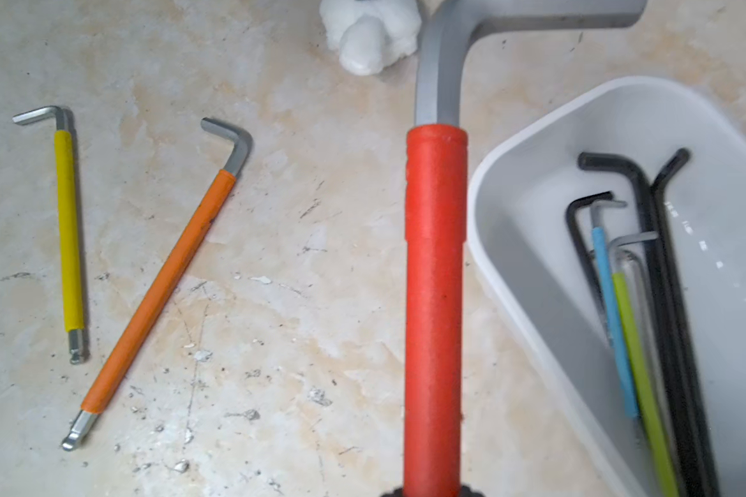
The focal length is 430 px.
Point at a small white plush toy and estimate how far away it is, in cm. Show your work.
Position in the image: (368, 6)
Edge pixels: (327, 34), (418, 11)
Apparent size = √((418 - 327)² + (34 - 11)²) = 94 px
Real size ≈ 6.6 cm
Distance from the camera = focal length × real size / apparent size = 430 × 6.6 / 94 = 30.2 cm
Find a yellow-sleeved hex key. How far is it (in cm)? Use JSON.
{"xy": [66, 171], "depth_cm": 29.4}
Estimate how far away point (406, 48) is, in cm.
30.1
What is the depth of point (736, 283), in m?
0.265
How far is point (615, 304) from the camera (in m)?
0.262
